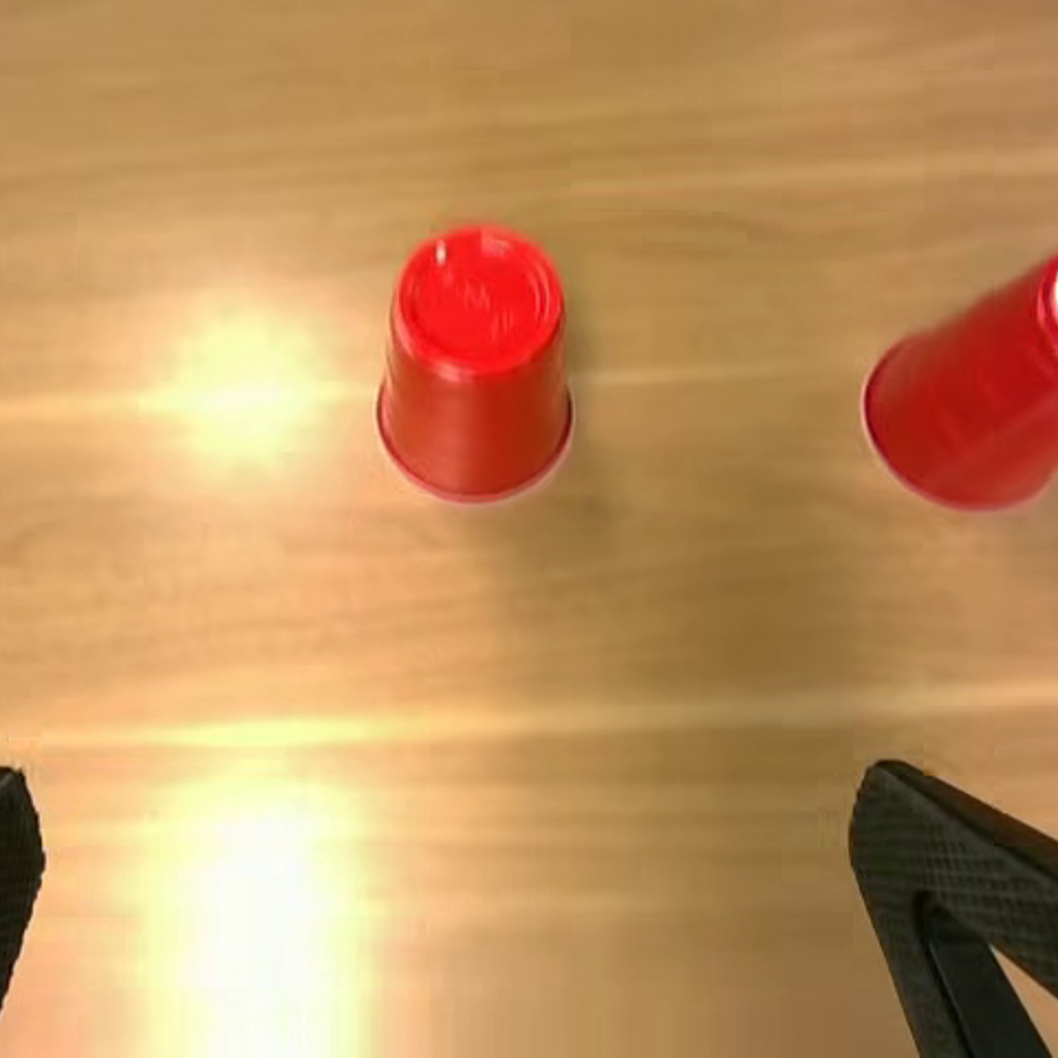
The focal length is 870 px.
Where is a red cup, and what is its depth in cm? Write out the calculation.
Location: (477, 406)
Edge pixels: (389, 363), (560, 363)
Apparent size = 560 − 389 = 171 px
Real size ≈ 6.6 cm
Distance from the camera = focal length × real size ÷ apparent size = 870 × 6.6 ÷ 171 = 33.6 cm
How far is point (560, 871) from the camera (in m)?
0.371
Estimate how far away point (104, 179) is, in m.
0.460
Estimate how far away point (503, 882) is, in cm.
37.0
